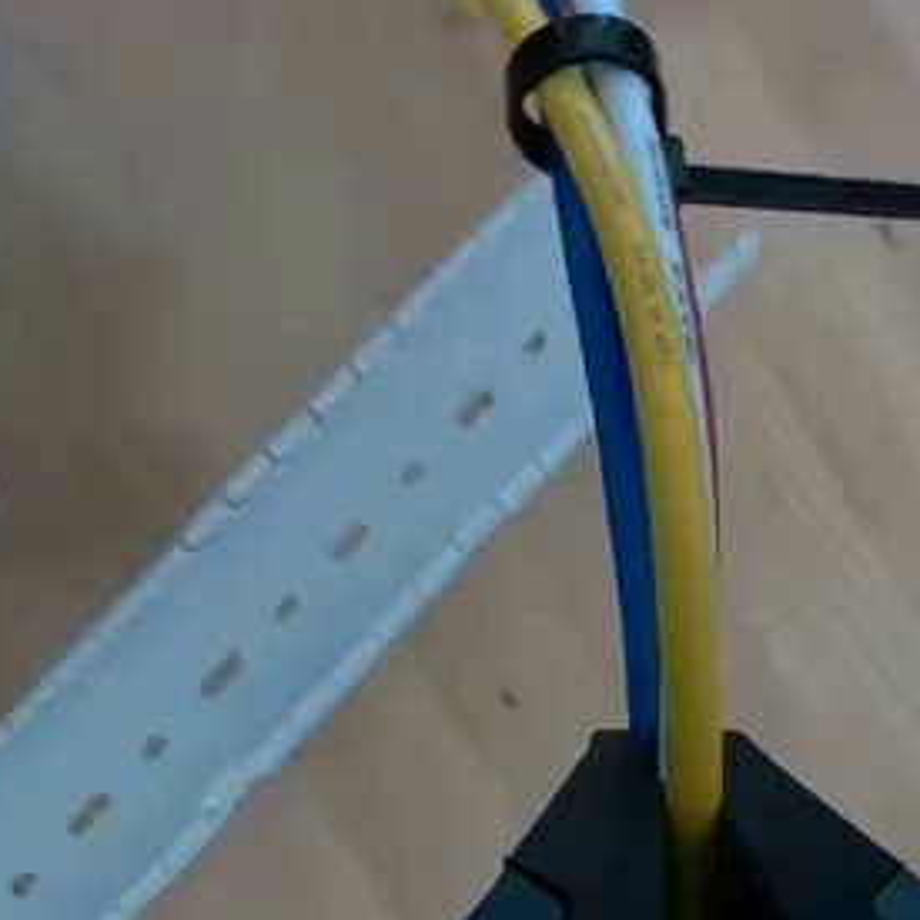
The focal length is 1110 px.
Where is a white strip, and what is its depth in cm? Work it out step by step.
Location: (306, 563)
Opposite edges: (44, 678), (208, 836)
Span in the image = sqrt((208 - 44)^2 + (836 - 678)^2) = 228 px
Actual span: about 5.9 cm
Distance from the camera = focal length * actual span / span in the image = 1110 * 5.9 / 228 = 28.7 cm
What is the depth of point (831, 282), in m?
0.31
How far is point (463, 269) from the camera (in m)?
0.30
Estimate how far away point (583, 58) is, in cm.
8.2
